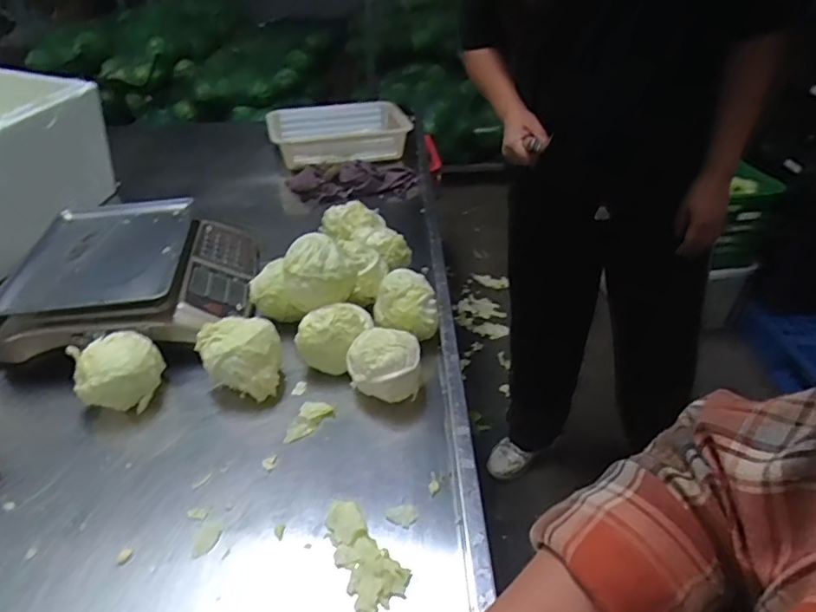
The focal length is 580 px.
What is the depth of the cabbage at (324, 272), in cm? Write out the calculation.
Edges: (313, 232), (313, 310)
Real size ~ 11.3 cm
Apparent size = 310 - 232 = 78 px
Depth = focal length * real size / apparent size = 580 * 11.3 / 78 = 84.0 cm
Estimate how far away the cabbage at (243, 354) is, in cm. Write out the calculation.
Edges: (195, 350), (282, 350)
Real size ~ 11.9 cm
Apparent size = 282 - 195 = 87 px
Depth = focal length * real size / apparent size = 580 * 11.9 / 87 = 79.3 cm
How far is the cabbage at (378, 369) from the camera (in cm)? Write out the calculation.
Edges: (383, 327), (383, 401)
Real size ~ 9.8 cm
Apparent size = 401 - 327 = 74 px
Depth = focal length * real size / apparent size = 580 * 9.8 / 74 = 76.8 cm
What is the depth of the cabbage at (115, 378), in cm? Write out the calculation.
Edges: (74, 368), (165, 368)
Real size ~ 12.3 cm
Apparent size = 165 - 74 = 91 px
Depth = focal length * real size / apparent size = 580 * 12.3 / 91 = 78.4 cm
